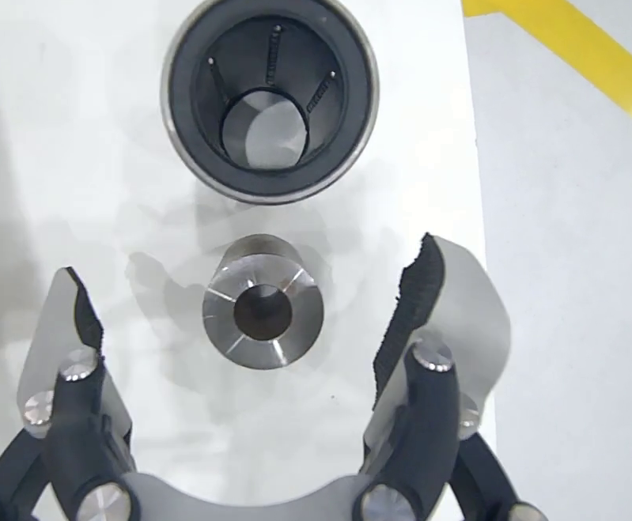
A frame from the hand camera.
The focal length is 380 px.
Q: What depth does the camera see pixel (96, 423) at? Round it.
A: 7 cm.
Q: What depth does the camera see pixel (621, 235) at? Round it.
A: 82 cm.
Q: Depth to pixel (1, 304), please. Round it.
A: 15 cm.
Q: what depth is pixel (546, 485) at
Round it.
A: 91 cm.
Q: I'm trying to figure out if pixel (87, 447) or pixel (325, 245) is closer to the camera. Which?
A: Pixel (87, 447).
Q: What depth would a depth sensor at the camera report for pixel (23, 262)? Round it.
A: 15 cm.
